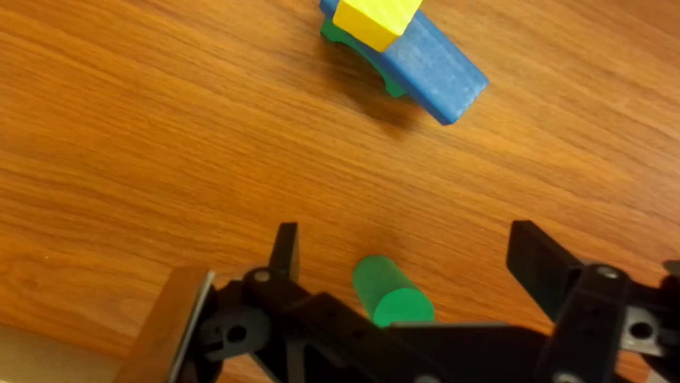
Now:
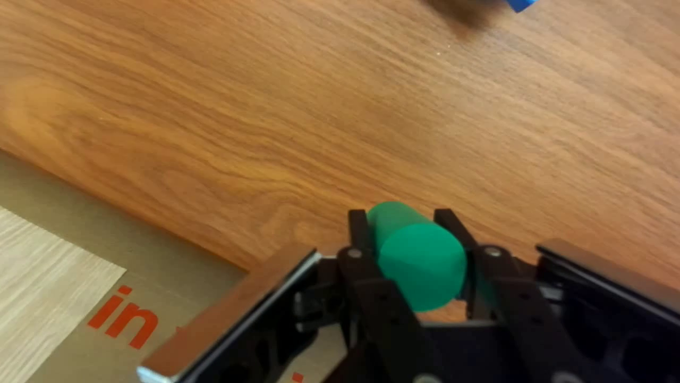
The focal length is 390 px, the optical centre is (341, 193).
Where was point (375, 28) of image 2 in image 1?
[317, 139]
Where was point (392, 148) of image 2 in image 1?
[347, 246]
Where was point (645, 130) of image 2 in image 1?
[566, 200]
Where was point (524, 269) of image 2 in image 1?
on the gripper
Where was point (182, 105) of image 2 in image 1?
[133, 233]
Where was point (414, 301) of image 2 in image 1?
on the gripper
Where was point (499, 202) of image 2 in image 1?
[452, 280]
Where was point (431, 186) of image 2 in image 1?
hidden
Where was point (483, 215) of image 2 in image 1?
[439, 295]
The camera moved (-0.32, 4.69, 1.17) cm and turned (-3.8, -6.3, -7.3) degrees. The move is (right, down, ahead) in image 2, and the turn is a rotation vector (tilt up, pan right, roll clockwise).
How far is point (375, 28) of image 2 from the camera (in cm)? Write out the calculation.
Match in image 1: (317, 139)
Lens distortion: small
Corrected for the turn = (317, 139) rotated by (3.8, 6.3, 7.3) degrees = (369, 112)
Disparity in y = 112 − 28 = 84 px
Pixels from centre = 112 − 193 = -81 px
Depth = (focal length × move down − pixels from centre × move ahead) ÷ disparity = (390 × 4.69 − (-81) × 1.17) ÷ 84 = (1829.1 − (-94.77)) ÷ 84 = 1923.87 ÷ 84 = 22.9 cm
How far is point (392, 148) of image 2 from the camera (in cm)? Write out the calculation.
Match in image 1: (347, 246)
Lens distortion: small
Corrected for the turn = (347, 246) rotated by (3.8, 6.3, 7.3) degrees = (385, 223)
Disparity in y = 223 − 148 = 75 px
Pixels from centre = 223 − 193 = 30 px
Depth = (focal length × move down − pixels from centre × move ahead) ÷ disparity = (390 × 4.69 − 30 × 1.17) ÷ 75 = (1829.1 − 35.1) ÷ 75 = 1794 ÷ 75 = 23.9 cm
